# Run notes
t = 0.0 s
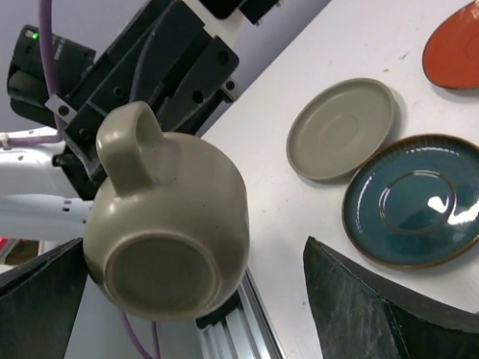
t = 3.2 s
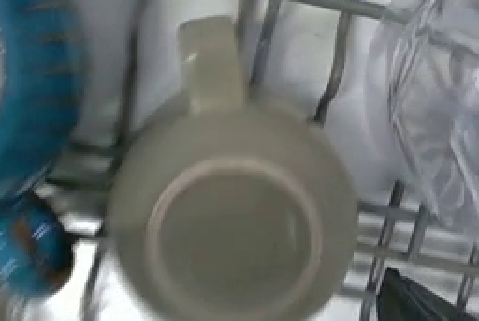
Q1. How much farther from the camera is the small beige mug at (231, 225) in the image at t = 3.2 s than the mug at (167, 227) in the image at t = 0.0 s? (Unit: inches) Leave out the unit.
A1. 1.9

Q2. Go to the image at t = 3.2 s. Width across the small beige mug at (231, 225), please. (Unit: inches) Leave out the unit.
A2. 2.2

